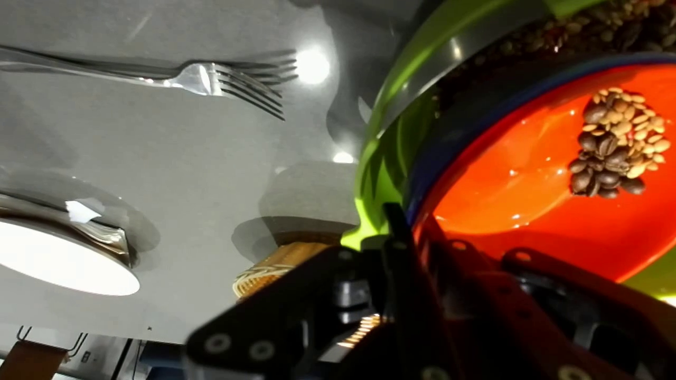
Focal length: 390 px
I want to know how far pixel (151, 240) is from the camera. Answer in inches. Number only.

17.9

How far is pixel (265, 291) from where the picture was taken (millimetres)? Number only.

103

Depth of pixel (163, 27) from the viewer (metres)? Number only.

0.211

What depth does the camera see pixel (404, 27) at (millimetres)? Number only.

189

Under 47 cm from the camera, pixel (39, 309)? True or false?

False

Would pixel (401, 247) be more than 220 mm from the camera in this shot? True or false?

False

